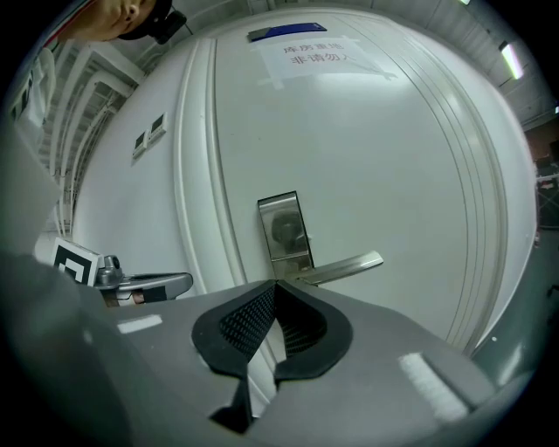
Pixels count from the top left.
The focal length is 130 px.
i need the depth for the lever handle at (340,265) 156 millimetres
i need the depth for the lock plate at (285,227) 208 millimetres
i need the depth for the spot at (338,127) 198 millimetres
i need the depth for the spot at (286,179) 216 millimetres
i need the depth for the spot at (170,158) 259 millimetres
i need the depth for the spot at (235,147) 229 millimetres
